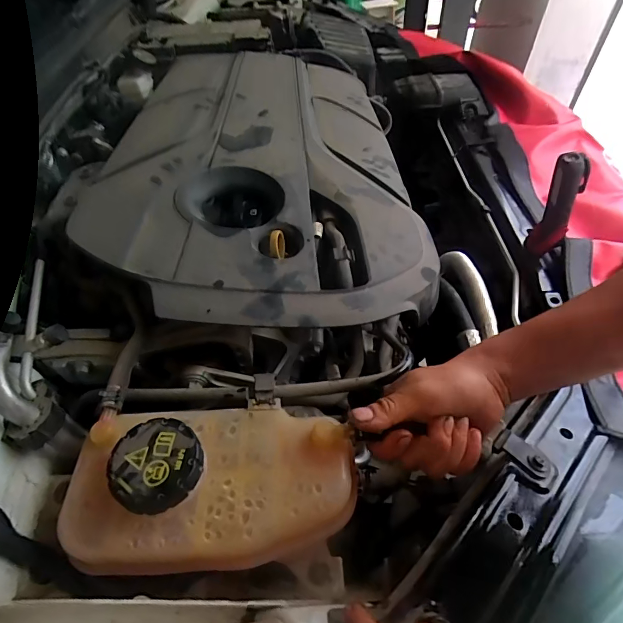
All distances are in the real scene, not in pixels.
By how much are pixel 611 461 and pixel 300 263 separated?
1.260 ft

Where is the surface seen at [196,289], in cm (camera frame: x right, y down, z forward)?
(-11.3, -2.1, 39.0)

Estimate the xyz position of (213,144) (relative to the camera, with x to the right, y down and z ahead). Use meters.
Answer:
(-0.134, -0.228, 0.539)

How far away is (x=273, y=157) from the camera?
53.0 cm

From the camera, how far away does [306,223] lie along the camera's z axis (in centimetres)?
47.5

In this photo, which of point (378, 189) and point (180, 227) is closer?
point (180, 227)

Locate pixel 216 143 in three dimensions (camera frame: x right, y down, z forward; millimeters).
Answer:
(-130, -230, 541)

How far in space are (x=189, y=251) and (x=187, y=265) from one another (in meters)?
0.024

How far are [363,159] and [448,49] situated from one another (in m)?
0.689

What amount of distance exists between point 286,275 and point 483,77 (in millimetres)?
830

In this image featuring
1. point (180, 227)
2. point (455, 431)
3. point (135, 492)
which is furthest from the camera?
point (180, 227)

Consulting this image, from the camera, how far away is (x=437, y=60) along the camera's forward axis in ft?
3.299

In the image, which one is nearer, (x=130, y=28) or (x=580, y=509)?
(x=580, y=509)

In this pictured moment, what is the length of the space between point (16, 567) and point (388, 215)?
0.493 m

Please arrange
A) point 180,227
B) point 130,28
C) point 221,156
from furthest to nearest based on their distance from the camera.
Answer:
point 130,28, point 221,156, point 180,227

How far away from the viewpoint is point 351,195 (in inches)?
19.97

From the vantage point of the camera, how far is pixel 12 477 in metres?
0.329

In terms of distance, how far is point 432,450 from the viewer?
0.312 metres

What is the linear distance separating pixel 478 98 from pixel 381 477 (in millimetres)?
831

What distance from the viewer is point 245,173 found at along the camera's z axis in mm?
515

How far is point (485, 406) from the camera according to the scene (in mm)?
331

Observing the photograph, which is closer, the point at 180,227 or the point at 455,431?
the point at 455,431

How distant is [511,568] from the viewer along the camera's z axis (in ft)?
1.016
